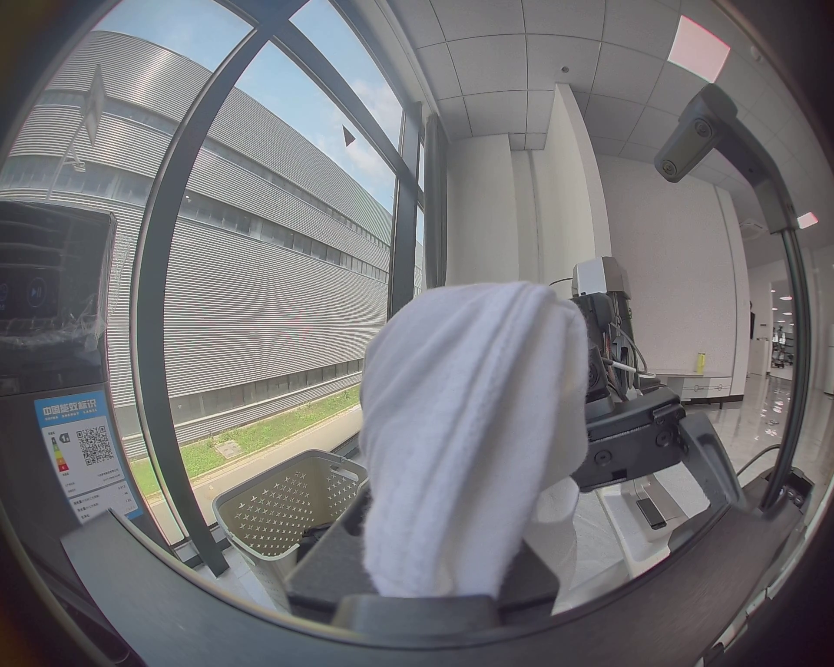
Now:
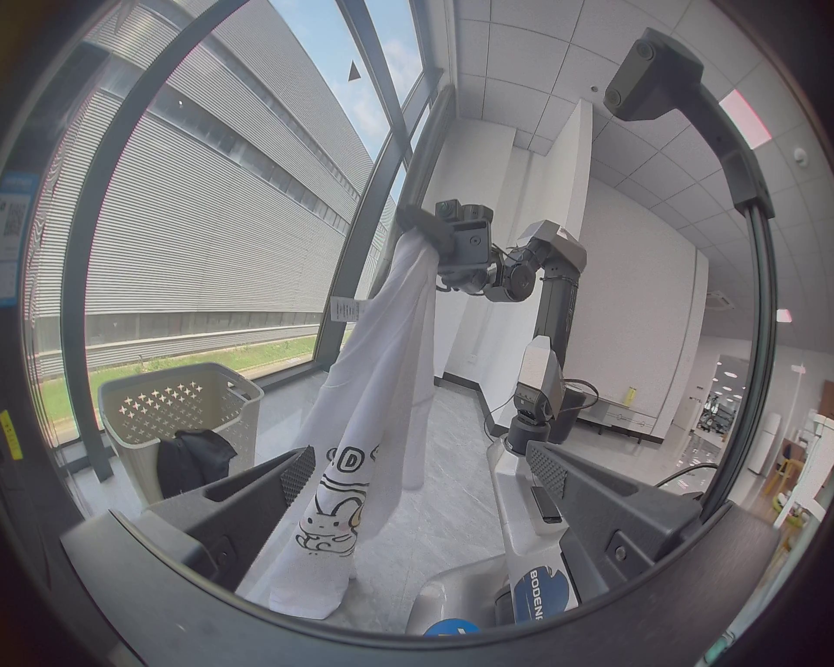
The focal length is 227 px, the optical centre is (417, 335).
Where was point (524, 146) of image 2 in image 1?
[520, 147]
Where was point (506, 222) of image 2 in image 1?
[530, 231]
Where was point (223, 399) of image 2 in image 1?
[328, 480]
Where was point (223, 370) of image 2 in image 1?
[322, 454]
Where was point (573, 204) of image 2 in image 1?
[592, 195]
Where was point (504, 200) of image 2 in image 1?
[522, 207]
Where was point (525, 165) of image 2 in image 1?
[528, 165]
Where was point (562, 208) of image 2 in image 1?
[583, 201]
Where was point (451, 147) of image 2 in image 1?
[454, 172]
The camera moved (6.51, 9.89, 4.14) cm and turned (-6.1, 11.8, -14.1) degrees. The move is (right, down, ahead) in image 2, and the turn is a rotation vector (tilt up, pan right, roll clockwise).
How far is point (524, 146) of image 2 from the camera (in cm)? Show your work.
Match in image 1: (520, 147)
Lens distortion: too large to triangulate
Estimated depth ~ 186.5 cm
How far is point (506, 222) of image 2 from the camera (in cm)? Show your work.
Match in image 1: (530, 231)
Lens distortion: too large to triangulate
Estimated depth ~ 198.3 cm
